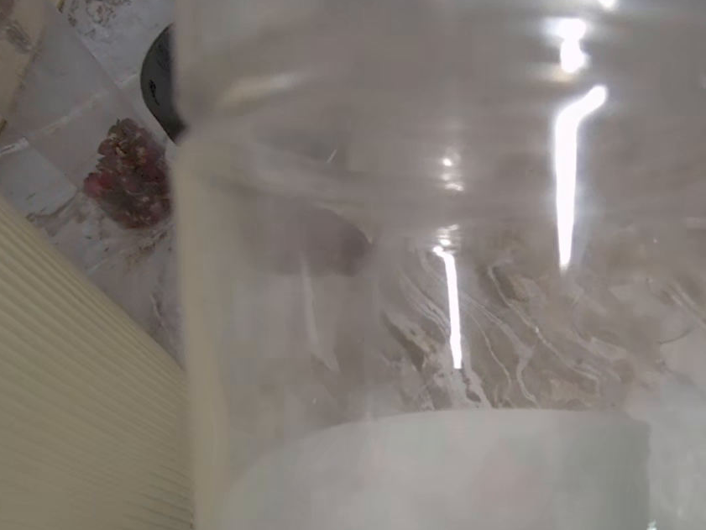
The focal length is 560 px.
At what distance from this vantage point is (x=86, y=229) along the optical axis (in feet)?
1.410

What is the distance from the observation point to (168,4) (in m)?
0.546

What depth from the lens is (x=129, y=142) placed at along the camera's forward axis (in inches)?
14.97

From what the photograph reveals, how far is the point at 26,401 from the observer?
0.203 meters

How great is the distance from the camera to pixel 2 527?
0.176 m

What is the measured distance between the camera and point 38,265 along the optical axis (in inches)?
9.46

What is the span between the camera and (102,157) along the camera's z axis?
373 millimetres

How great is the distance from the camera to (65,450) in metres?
0.212

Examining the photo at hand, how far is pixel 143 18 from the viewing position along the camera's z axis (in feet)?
1.780
